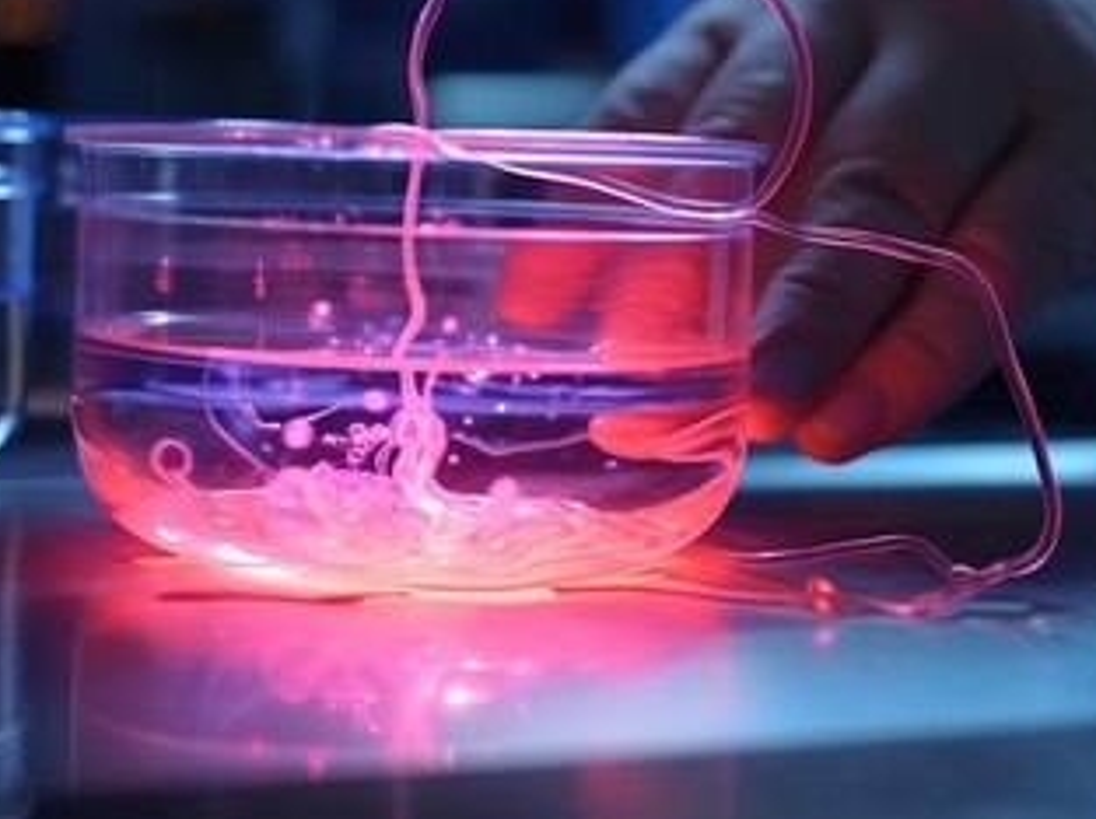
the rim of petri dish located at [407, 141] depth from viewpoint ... 47.2 centimetres
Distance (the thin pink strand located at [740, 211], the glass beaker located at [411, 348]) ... 5.8 centimetres
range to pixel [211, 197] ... 49.3 centimetres
